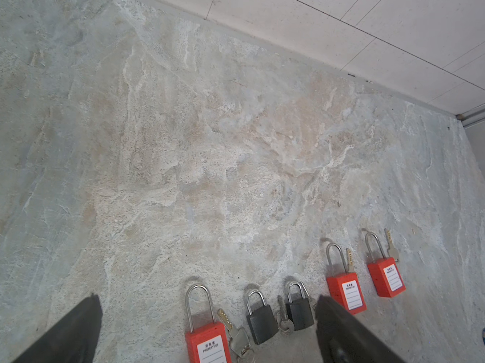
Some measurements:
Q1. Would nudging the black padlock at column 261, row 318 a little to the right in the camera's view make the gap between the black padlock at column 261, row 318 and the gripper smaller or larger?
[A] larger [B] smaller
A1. [A]

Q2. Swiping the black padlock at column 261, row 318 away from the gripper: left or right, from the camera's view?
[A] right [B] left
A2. [A]

